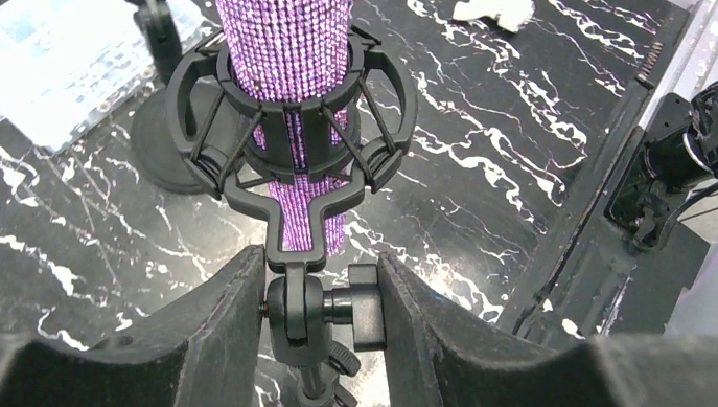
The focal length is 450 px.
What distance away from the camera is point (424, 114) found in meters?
0.504

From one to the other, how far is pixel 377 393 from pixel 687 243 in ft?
1.253

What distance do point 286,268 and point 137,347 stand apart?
0.072 meters

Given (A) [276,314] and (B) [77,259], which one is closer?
(A) [276,314]

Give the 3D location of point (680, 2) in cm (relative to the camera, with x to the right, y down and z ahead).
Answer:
(45.1, -28.2, 66.1)

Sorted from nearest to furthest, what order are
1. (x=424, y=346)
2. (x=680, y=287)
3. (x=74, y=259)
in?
(x=424, y=346) → (x=74, y=259) → (x=680, y=287)

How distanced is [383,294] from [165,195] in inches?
13.97

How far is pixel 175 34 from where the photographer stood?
29.0cm

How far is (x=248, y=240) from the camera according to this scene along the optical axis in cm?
42.5

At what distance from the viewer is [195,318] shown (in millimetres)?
84

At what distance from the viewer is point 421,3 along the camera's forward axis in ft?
1.806

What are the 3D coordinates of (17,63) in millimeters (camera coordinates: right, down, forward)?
(-322, -132, 399)

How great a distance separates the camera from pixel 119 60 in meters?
0.436

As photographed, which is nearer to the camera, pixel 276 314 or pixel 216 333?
pixel 216 333

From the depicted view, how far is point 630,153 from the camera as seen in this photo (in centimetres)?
54.2

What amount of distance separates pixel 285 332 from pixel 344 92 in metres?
0.080

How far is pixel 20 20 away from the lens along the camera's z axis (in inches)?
16.20

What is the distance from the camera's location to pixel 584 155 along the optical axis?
0.530 m

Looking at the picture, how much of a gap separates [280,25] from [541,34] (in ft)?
1.747

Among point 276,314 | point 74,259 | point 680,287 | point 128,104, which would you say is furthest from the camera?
point 680,287

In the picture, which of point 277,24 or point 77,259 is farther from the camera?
point 77,259

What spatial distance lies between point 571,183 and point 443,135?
152mm

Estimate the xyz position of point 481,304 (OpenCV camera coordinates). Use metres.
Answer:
(0.119, 0.099, 0.452)
